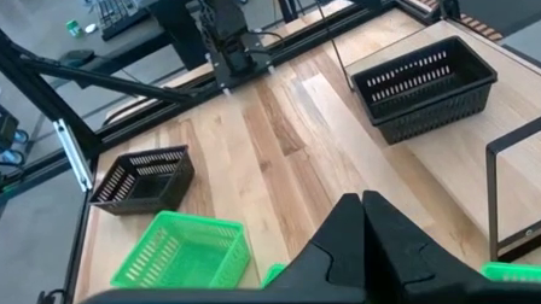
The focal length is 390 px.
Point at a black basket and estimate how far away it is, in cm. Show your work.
Pixel: (145, 185)
Edge pixels: (96, 189), (192, 175)
Span in pixels = √((192 - 96)² + (189 - 175)²) = 97 px
True span ≈ 17.2 cm
Depth = focal length × true span / span in pixels = 390 × 17.2 / 97 = 69.2 cm
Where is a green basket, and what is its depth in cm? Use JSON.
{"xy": [190, 253], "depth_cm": 54.6}
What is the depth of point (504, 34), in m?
2.09
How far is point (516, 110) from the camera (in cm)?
49.0
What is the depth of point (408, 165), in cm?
53.5
